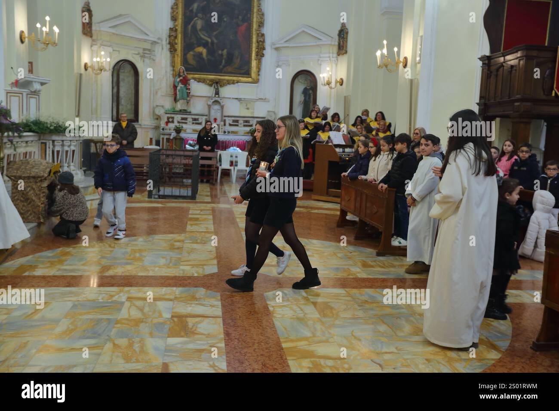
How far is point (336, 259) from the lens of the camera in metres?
7.14

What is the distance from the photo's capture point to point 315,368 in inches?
150

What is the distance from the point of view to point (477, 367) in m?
3.95

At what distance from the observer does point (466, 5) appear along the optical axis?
1197 centimetres

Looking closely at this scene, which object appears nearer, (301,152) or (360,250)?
(301,152)

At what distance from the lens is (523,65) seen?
34.0 ft

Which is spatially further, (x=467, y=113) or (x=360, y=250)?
(x=360, y=250)

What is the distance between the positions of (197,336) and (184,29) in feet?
60.5

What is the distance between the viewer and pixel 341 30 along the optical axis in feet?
67.3

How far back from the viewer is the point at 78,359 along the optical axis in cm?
378

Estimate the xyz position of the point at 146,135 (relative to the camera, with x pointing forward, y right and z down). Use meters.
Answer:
(20.61, -4.83, -2.53)

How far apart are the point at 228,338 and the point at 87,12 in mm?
16836

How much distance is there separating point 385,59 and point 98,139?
8.50 m

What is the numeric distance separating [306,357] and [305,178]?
35.6 ft

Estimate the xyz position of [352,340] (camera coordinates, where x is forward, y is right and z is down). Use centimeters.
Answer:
(438, 57, 104)

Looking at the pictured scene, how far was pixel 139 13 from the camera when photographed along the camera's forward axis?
20.4 m

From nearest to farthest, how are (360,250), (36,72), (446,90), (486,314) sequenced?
(486,314) → (360,250) → (446,90) → (36,72)

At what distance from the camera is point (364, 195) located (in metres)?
8.19

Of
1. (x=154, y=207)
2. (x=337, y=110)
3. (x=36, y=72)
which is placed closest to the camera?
(x=154, y=207)

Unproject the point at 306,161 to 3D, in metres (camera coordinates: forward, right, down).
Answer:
(14.31, 0.68, -1.10)

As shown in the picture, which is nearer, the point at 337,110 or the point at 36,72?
the point at 36,72

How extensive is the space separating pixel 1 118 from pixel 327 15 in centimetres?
1584

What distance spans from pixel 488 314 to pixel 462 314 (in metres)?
0.99
